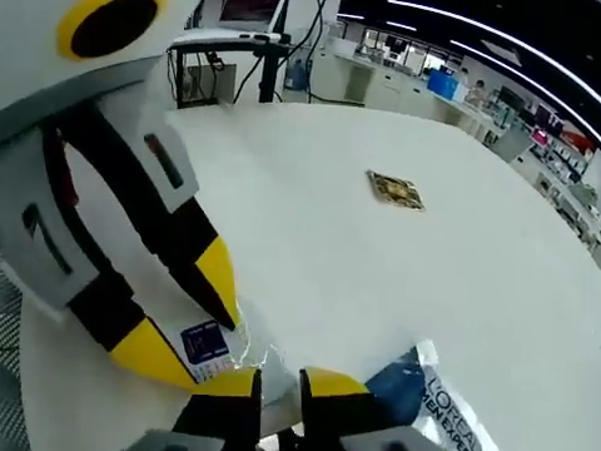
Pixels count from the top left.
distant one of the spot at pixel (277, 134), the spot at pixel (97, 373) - The spot at pixel (277, 134)
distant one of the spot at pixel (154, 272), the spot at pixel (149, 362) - The spot at pixel (154, 272)
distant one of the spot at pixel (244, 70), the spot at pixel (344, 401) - The spot at pixel (244, 70)
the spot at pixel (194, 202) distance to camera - 0.109 m
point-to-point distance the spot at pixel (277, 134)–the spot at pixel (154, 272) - 0.254 m
